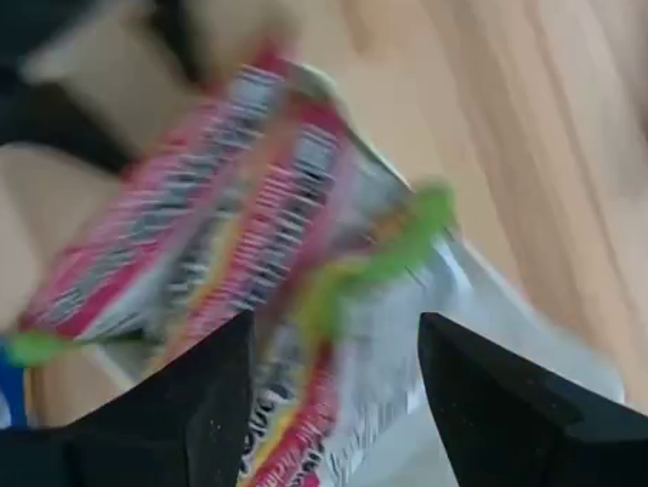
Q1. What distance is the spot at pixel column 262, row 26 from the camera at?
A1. 24.3 centimeters

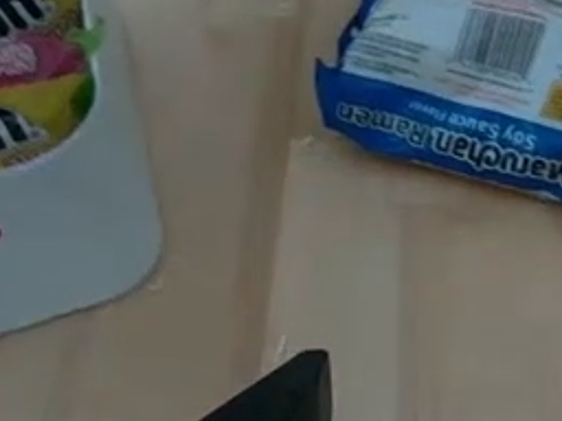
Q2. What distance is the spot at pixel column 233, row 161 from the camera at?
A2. 30.8 centimeters

